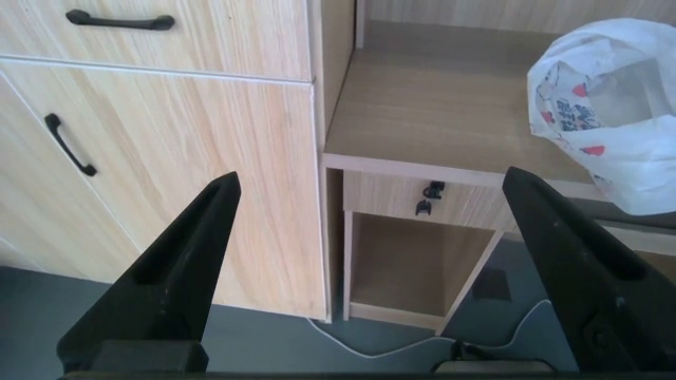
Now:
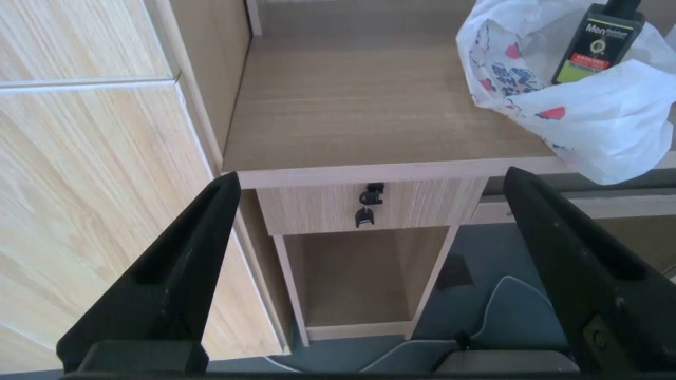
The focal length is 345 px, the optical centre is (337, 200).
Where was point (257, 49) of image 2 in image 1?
[358, 59]
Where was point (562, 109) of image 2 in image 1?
[602, 147]
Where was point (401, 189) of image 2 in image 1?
[459, 190]
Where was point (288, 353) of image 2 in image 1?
[329, 321]
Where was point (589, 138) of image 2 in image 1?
[624, 174]
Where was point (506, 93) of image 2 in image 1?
[563, 126]
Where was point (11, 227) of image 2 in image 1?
[168, 168]
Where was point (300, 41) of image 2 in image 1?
[393, 58]
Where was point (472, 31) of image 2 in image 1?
[544, 69]
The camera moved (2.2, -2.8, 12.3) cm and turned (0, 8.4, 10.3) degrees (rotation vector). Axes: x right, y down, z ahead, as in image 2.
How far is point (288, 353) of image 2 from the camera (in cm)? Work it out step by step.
Match in image 1: (329, 321)
Lens distortion: small
Without the rotation = (329, 321) rotated by (0, -8.4, -10.3) degrees = (300, 326)
Parallax in y = 326 - 353 = -27 px
Pixels from centre = 326 - 200 = 126 px
Depth = (focal length * move down - pixels from centre * move ahead) / parallax = (345 * (-2.8) - 126 * 12.3) / (-27) = (-966 - 1549.8) / (-27) = -2515.8 / (-27) = 93.2 cm
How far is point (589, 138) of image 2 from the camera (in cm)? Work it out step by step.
Match in image 1: (624, 174)
Lens distortion: small
Without the rotation = (624, 174) rotated by (0, -8.4, -10.3) degrees = (539, 135)
Parallax in x = 539 - 589 = -50 px
Pixels from centre = 539 - 337 = 202 px
Depth = (focal length * move right - pixels from centre * move ahead) / parallax = (345 * 2.2 - 202 * 12.3) / (-50) = (759 - 2484.6) / (-50) = -1725.6 / (-50) = 34.5 cm
